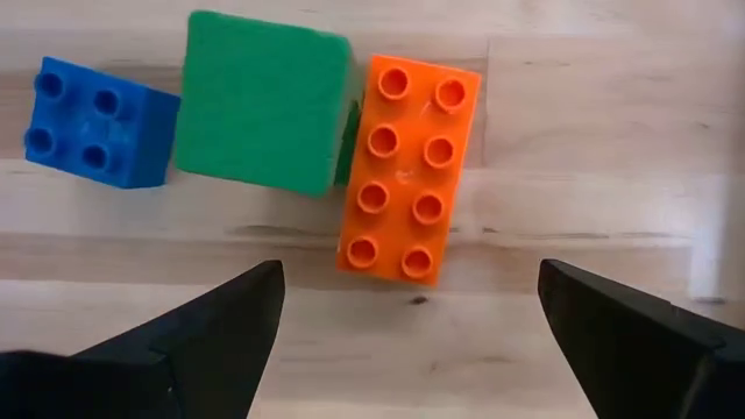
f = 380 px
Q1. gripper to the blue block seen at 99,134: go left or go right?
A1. Left, that's it.

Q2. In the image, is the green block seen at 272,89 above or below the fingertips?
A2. The green block seen at 272,89 appears above the fingertips in the image.

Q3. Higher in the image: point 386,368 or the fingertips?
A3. The fingertips are higher in the image.

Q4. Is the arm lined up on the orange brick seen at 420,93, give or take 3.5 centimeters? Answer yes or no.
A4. no

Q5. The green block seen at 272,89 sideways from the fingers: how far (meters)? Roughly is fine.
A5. About 0.03 meters to the left.

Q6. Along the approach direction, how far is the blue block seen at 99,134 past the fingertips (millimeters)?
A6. Approx. 15 millimeters.

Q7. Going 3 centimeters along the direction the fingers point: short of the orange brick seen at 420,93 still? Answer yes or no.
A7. no

